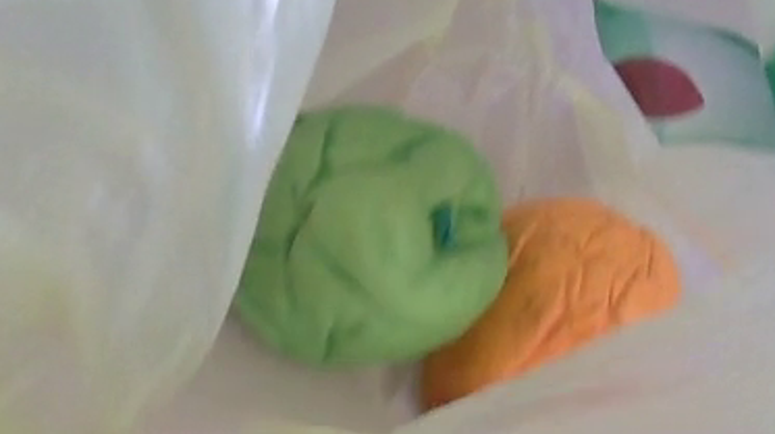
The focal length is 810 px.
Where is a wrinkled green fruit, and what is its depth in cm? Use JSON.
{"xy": [375, 264], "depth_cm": 18.5}
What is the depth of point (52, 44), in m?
0.21
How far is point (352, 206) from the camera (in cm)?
19.2
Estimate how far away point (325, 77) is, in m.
0.27
